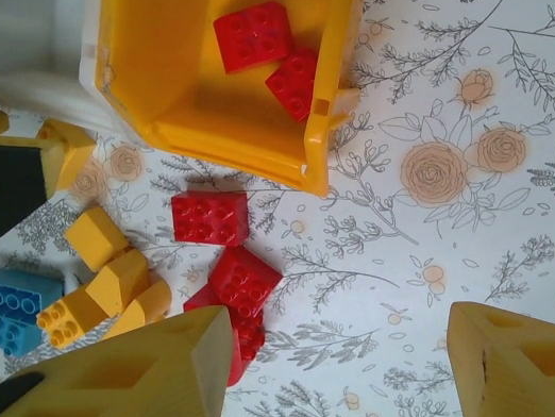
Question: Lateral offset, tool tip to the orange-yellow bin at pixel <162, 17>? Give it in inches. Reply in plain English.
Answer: I need to move sideways to line up with the orange-yellow bin at pixel <162, 17>, and the move is 3.8 inches left.

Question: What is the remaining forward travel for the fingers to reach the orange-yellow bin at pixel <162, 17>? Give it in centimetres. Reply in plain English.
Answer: Ignoring sideways offset, the orange-yellow bin at pixel <162, 17> is ahead of the fingertips along the gripper's axis by 17.4 centimetres.

